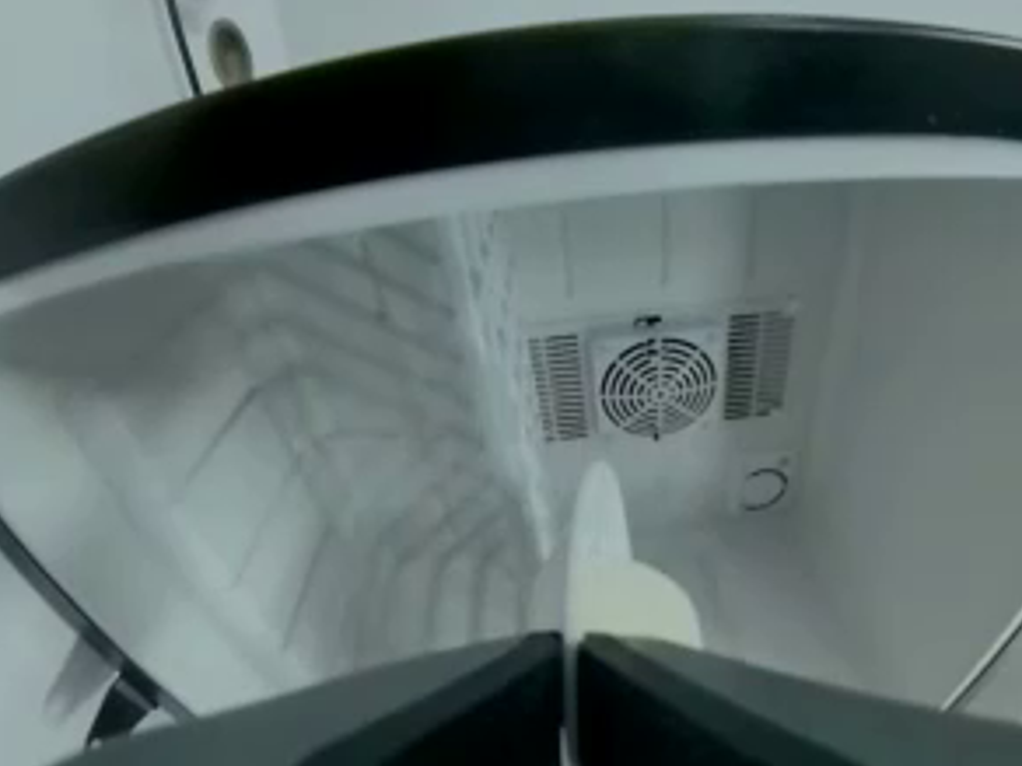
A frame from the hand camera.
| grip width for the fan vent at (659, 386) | 3.2 inches |
